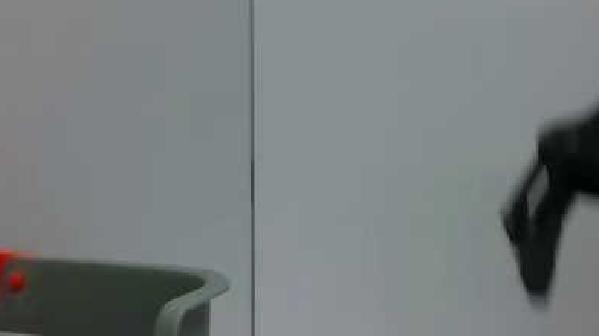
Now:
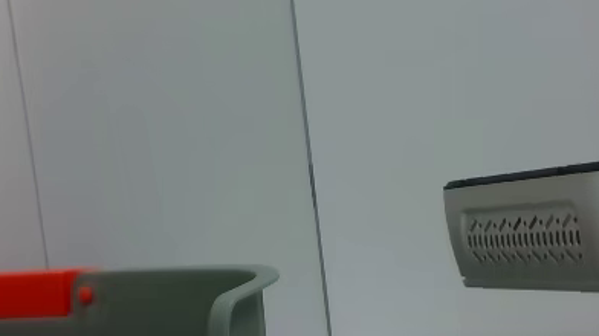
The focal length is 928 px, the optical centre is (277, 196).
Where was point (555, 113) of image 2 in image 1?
[503, 139]
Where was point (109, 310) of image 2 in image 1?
[40, 300]
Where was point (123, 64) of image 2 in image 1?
[75, 38]
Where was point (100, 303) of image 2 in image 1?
[31, 291]
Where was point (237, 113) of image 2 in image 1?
[186, 102]
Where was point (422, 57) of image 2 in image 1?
[378, 67]
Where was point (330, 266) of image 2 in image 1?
[262, 267]
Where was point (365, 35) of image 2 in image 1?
[324, 38]
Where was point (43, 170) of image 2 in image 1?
out of view
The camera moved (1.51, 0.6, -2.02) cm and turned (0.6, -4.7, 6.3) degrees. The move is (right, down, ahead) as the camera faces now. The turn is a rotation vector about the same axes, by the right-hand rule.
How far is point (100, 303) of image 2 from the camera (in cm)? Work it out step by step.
Same point in image 1: (31, 291)
Lens distortion: small
Corrected for the turn = (31, 291) rotated by (-0.6, 4.7, -6.3) degrees = (123, 321)
Shift in x = 123 - 100 = 23 px
Pixels from centre = 123 - 277 = -154 px
Depth = (focal length * move right - pixels from centre * move ahead) / shift = (928 * 1.51 - (-154) * (-2.02)) / 23 = (1401.28 - 311.08) / 23 = 1090.2 / 23 = 47.4 cm
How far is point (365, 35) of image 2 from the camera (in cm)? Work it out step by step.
Same point in image 1: (324, 38)
Lens distortion: small
Corrected for the turn = (324, 38) rotated by (-0.6, 4.7, -6.3) degrees = (383, 39)
Shift in x = 383 - 365 = 18 px
Pixels from centre = 383 - 277 = 106 px
Depth = (focal length * move right - pixels from centre * move ahead) / shift = (928 * 1.51 - 106 * (-2.02)) / 18 = (1401.28 - (-214.12)) / 18 = 1615.4 / 18 = 89.7 cm
